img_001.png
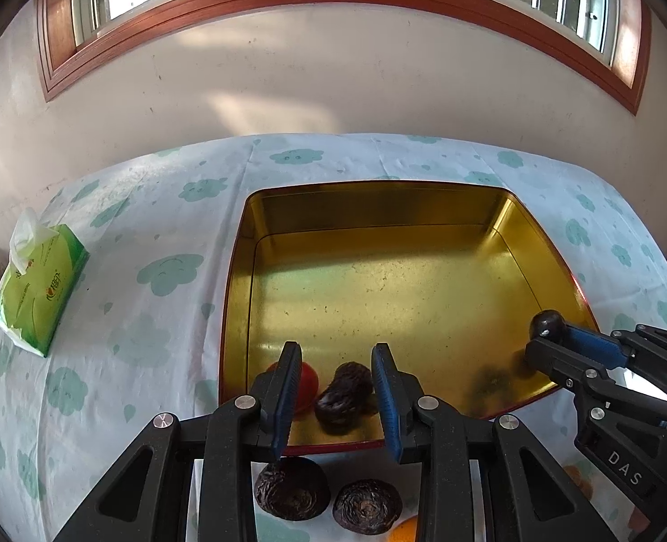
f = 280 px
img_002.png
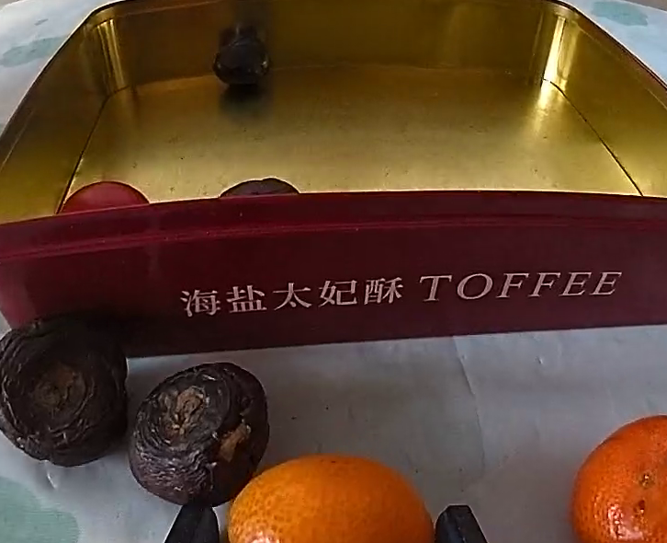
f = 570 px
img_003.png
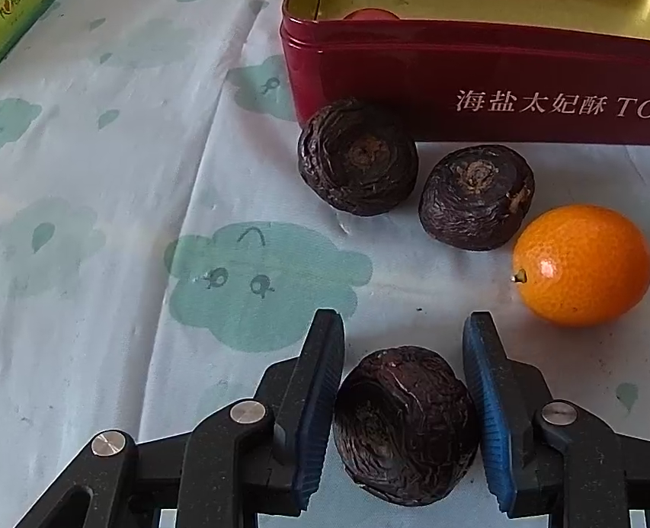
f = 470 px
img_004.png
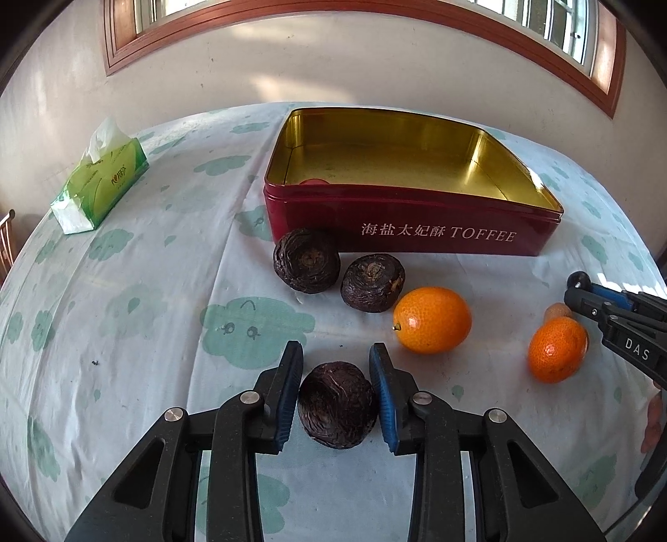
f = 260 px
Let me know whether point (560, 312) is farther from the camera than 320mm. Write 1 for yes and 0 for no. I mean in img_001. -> 0
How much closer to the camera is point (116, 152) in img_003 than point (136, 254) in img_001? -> 45mm.
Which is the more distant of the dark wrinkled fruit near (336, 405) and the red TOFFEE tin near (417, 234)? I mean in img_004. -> The red TOFFEE tin.
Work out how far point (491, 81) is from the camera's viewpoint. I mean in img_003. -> 137mm.
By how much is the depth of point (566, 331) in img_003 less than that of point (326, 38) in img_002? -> 145mm.
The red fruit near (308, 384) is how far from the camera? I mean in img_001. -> 139mm.
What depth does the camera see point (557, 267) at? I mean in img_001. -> 163mm.
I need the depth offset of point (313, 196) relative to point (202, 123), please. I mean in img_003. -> -24mm.
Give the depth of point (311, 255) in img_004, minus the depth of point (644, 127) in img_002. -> -67mm.
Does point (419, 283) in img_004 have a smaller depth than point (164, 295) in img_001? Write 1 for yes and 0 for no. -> 1
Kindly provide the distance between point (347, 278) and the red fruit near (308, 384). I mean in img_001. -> 92mm.
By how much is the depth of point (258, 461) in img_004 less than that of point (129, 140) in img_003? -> 91mm.
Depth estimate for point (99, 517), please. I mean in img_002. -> 119mm.
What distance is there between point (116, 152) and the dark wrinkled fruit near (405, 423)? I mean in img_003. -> 159mm.
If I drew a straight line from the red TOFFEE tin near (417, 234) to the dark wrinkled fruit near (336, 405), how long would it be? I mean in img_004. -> 117mm.
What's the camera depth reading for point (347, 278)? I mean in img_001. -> 209mm.
